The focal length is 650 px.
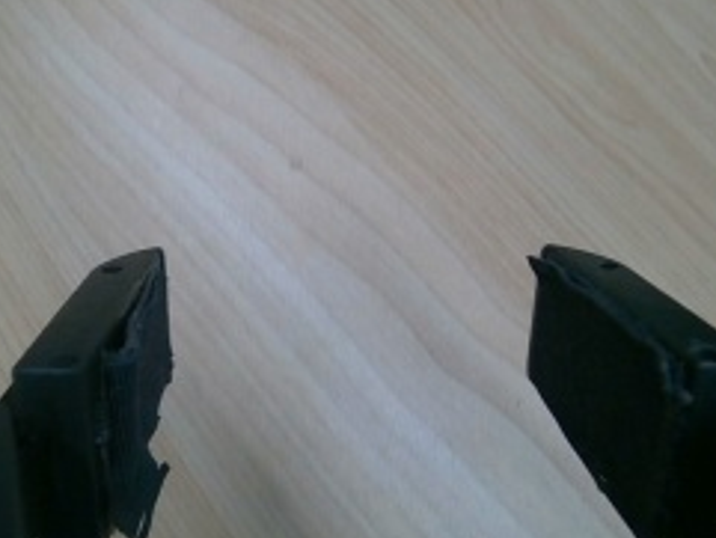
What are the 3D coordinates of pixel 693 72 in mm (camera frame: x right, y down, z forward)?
(133, -78, 267)

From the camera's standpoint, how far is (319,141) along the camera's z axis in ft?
0.64

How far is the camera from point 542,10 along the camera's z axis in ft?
0.83

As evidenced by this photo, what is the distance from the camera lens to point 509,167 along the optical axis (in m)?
0.21

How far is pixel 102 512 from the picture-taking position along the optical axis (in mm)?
70

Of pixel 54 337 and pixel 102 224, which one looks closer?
pixel 54 337

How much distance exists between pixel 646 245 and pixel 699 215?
3.0 centimetres

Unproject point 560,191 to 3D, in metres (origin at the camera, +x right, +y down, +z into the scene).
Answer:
(0.066, -0.026, 0.218)

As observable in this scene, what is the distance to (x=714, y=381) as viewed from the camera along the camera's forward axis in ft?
0.23

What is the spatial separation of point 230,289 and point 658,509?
0.12 meters

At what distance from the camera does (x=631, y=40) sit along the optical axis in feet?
0.86

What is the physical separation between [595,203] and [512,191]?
0.100ft

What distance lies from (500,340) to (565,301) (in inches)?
3.83

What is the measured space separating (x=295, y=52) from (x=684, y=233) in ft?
0.47

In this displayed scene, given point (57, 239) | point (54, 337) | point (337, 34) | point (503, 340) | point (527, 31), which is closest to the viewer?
point (54, 337)

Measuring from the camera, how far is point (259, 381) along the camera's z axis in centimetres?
16.0

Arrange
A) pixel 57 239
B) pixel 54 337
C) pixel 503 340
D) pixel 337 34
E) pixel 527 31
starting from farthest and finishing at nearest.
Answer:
1. pixel 527 31
2. pixel 337 34
3. pixel 503 340
4. pixel 57 239
5. pixel 54 337

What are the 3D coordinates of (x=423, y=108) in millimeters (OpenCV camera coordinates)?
(21, -53, 213)

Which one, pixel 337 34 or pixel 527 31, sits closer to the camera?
pixel 337 34

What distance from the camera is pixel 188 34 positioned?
19.5cm

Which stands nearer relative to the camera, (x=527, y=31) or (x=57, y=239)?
(x=57, y=239)

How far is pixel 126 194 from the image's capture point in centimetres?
16.7

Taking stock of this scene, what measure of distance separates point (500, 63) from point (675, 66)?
0.08 meters
